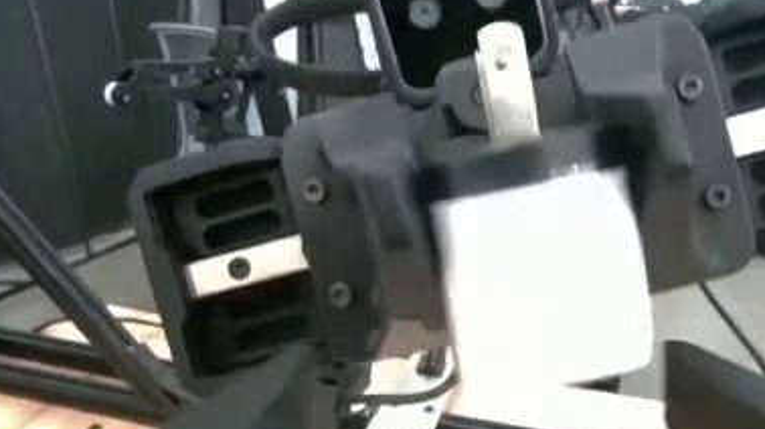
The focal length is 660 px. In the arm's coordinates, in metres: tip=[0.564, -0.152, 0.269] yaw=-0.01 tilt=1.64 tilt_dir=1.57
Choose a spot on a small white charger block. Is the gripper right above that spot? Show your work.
Small white charger block: pixel (541, 251)
Where the gripper would land: (505, 381)
Error right in the image: about 0.002 m
Error up in the image: about -0.007 m, after correcting for the viewing angle (in raw pixels, the point is above the landing spot)
Image right, in the arm's axes = (cos(yaw), sin(yaw)) = (cos(-0.01), sin(-0.01)) = (1.000, -0.010)
Image up, in the arm's axes = (-sin(yaw), cos(yaw)) = (0.010, 1.000)
Move = error right * image right + error up * image up = 0.002 * (1.000, -0.010) + (-0.007) * (0.010, 1.000) = (0.002, -0.007) m
Target = tip + move = (0.564, -0.152) + (0.002, -0.007) = (0.566, -0.159) m
Length of the move = sqrt(0.002^2 + (-0.007)^2) = 0.007 m
Lined up (within 0.02 m)? 0.007 < 0.02, so yes
